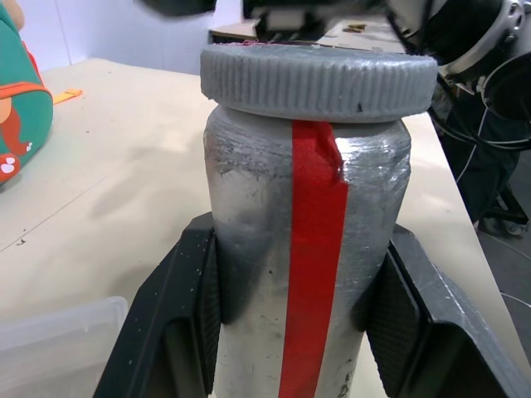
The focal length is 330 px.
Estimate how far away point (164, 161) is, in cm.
40.1
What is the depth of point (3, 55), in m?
0.31
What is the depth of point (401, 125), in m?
0.07
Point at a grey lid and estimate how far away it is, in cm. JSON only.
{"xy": [290, 82], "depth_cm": 5.5}
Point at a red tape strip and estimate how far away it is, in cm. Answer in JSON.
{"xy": [319, 186], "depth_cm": 5.8}
